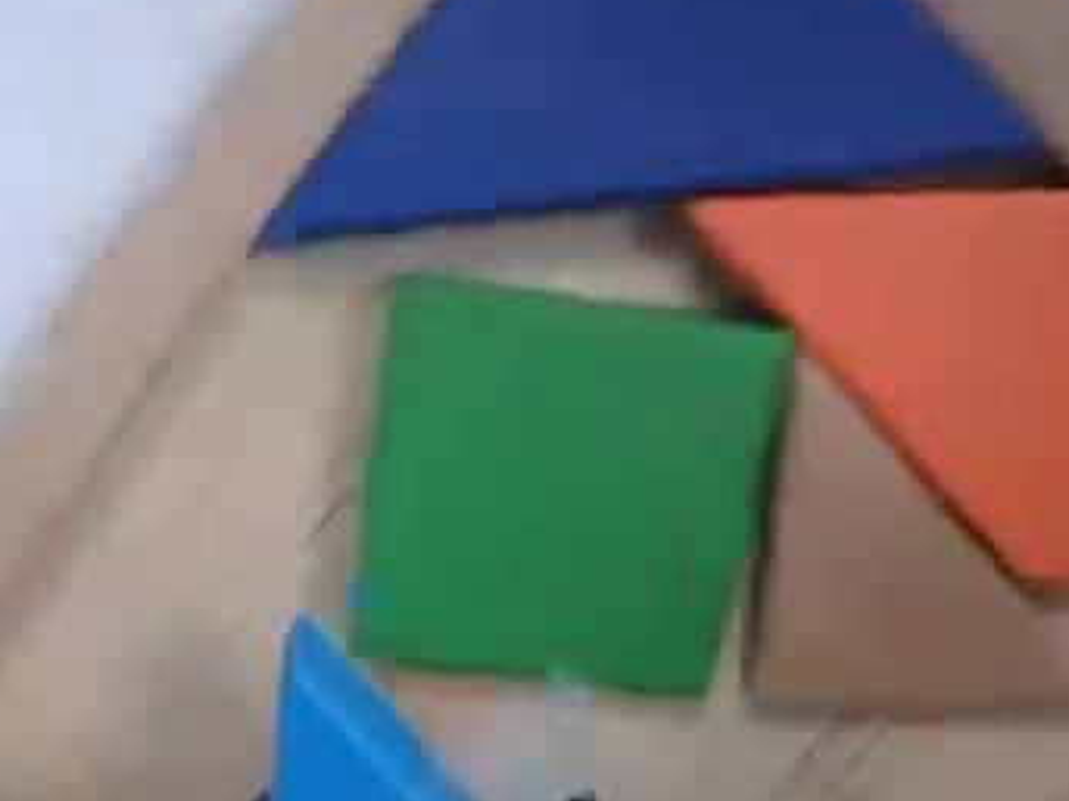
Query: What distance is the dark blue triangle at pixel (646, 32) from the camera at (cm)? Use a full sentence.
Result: The camera is separated from the dark blue triangle at pixel (646, 32) by 11.7cm.
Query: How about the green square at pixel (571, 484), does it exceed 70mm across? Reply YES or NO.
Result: NO.
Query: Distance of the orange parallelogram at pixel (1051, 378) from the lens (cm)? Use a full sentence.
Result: Relative to the camera, the orange parallelogram at pixel (1051, 378) sits at a depth of 12.6cm.
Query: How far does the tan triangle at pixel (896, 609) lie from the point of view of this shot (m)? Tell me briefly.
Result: The depth of the tan triangle at pixel (896, 609) is 0.137m.
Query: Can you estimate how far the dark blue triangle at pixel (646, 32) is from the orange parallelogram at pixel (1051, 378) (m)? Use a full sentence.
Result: The straight-line distance between the orange parallelogram at pixel (1051, 378) and the dark blue triangle at pixel (646, 32) is 0.047m.
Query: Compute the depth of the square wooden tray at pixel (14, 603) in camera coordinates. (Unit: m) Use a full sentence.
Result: From where the picture was taken, the square wooden tray at pixel (14, 603) is about 0.144m away.
